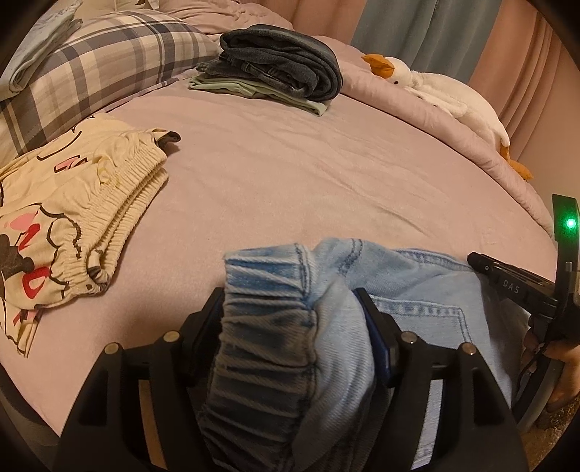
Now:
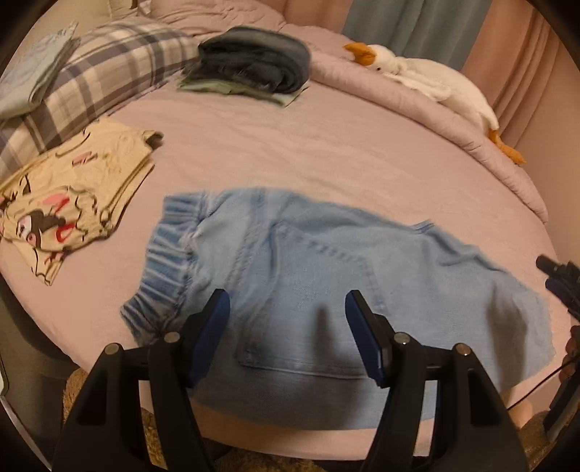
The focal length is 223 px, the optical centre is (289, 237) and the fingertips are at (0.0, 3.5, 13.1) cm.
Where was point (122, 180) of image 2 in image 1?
[120, 200]
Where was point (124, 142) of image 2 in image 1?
[125, 141]
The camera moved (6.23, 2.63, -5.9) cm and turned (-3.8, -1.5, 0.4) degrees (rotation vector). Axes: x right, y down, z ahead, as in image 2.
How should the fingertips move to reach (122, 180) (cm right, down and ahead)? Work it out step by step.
In image 1: (120, 200)
Lens distortion: too large to triangulate
Depth ≈ 17.3 cm
Right of the camera ≈ -17.0 cm
Down from the camera ≈ -5.8 cm
From the fingertips = (right, down, depth) - fingertips = (-17.0, -5.8, 17.3) - (0.0, 3.5, 13.1) = (-17.0, -9.3, 4.2) cm
Between the fingers? no
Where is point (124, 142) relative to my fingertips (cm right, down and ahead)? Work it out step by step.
In image 1: (125, 141)
Lens distortion: too large to triangulate
Depth ≈ 17.8 cm
Right of the camera ≈ -18.1 cm
Down from the camera ≈ -10.4 cm
From the fingertips = (right, down, depth) - fingertips = (-18.1, -10.4, 17.8) - (0.0, 3.5, 13.1) = (-18.1, -13.9, 4.7) cm
Between the fingers? no
